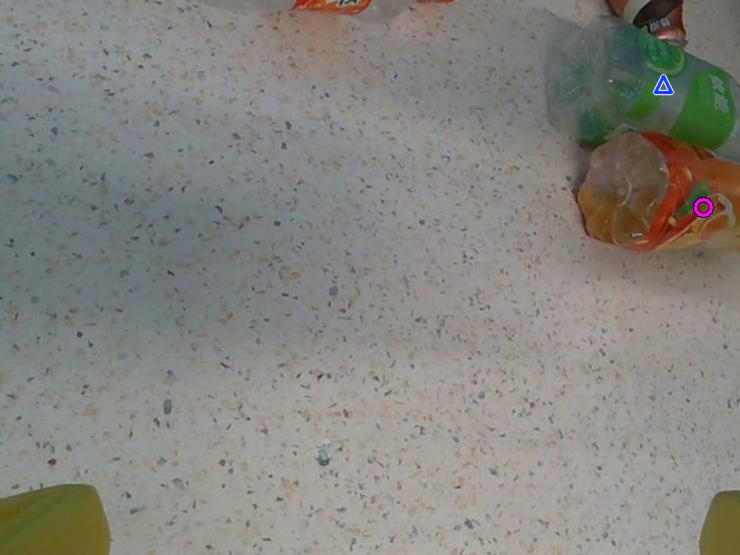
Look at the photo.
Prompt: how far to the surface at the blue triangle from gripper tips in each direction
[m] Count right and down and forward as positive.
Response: +0.143, -0.028, +0.284

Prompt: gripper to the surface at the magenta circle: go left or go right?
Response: right

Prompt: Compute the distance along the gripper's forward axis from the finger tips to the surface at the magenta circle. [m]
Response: 0.232

